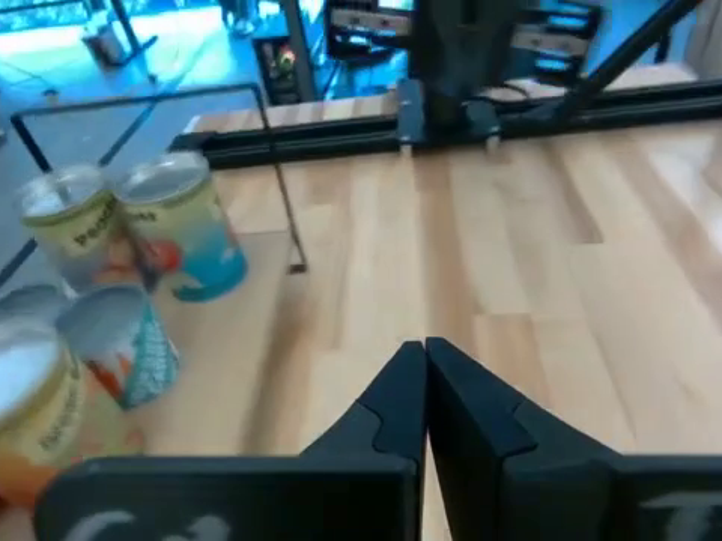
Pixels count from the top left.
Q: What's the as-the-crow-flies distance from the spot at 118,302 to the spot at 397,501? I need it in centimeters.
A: 33.4 centimeters
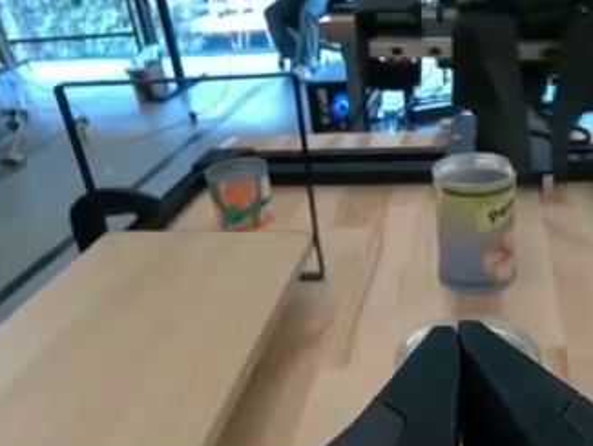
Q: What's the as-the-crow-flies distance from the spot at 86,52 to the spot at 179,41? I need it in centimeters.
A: 85.5 centimeters
